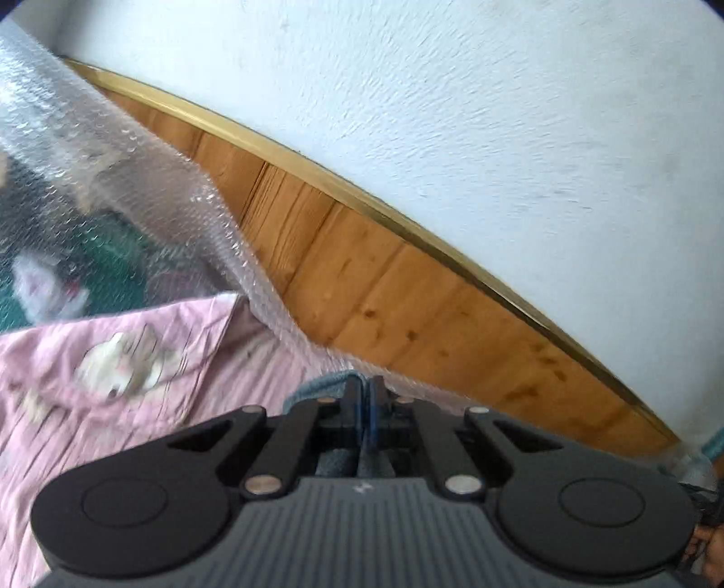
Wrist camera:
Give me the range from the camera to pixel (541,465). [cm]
approximately 6.2cm
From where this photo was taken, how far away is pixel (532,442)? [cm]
approximately 7.7cm
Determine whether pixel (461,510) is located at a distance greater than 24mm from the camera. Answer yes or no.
yes
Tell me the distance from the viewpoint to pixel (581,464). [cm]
approximately 6.0cm
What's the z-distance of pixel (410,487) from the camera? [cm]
approximately 6.0cm
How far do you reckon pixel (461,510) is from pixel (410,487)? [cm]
approximately 1.2cm
